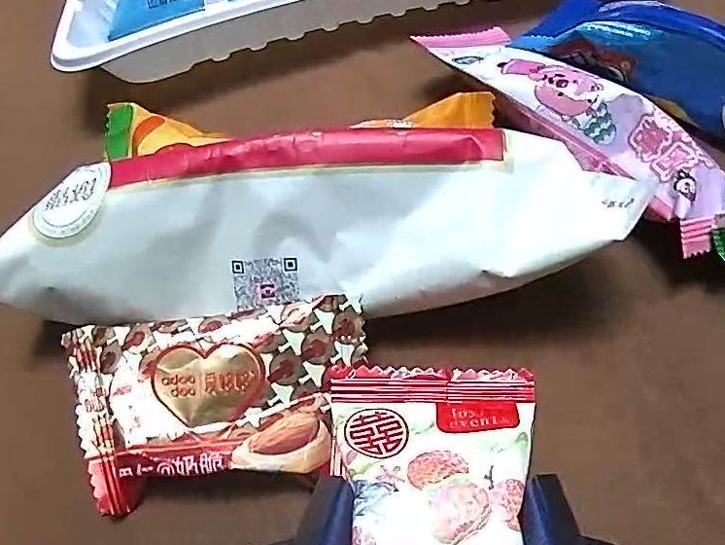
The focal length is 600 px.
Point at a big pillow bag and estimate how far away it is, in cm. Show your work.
Location: (300, 227)
Edges: (306, 132), (311, 297)
Span in pixels = sqrt((311 - 306)**2 + (297 - 132)**2) = 165 px
True span ~ 4.0 cm
Distance from the camera = focal length * true span / span in pixels = 600 * 4.0 / 165 = 14.5 cm
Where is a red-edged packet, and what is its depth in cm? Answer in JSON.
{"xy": [436, 528], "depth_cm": 11.3}
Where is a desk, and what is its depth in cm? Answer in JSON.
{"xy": [699, 480], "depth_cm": 14.4}
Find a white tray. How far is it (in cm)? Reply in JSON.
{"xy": [281, 22], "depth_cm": 22.0}
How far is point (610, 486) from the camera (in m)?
0.143
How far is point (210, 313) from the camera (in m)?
0.143
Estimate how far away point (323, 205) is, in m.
0.136
